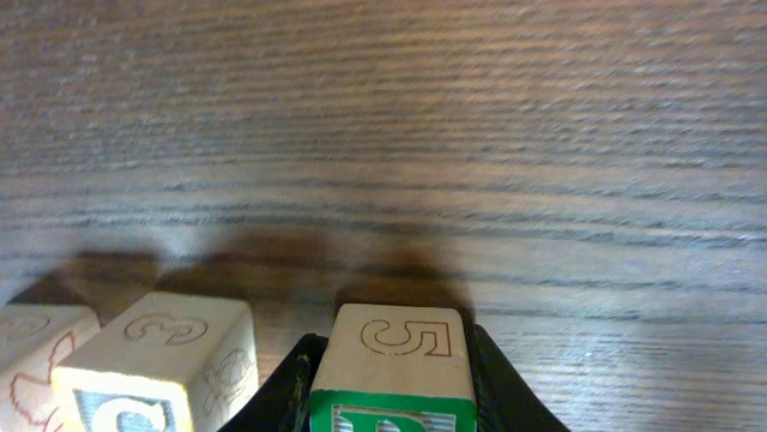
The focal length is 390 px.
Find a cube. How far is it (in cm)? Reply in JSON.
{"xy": [392, 379], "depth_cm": 7.2}
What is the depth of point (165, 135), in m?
0.091
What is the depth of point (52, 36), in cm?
8.7
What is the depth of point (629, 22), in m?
0.073
